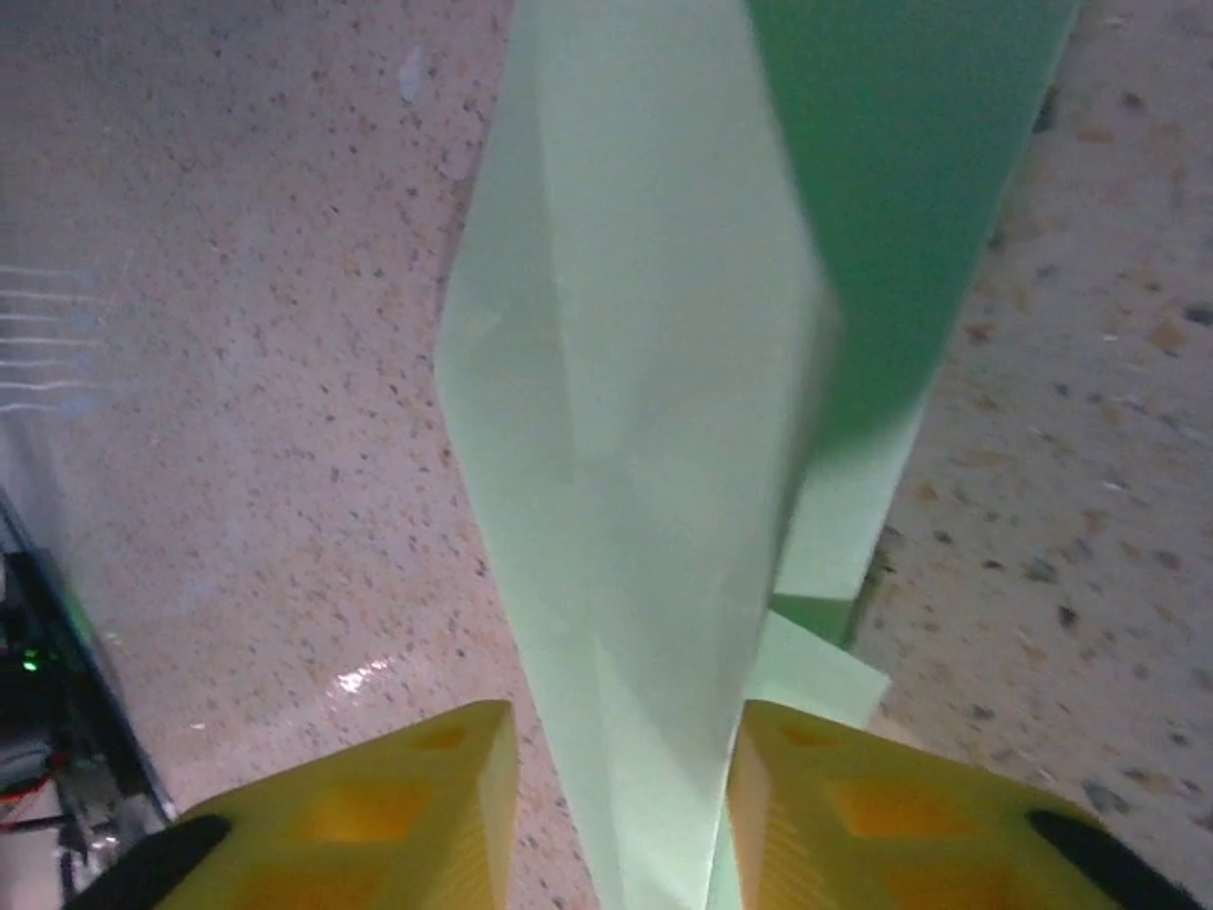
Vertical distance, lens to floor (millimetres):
97
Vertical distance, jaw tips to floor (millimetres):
29
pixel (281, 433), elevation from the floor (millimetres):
0
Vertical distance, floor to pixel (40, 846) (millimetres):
17
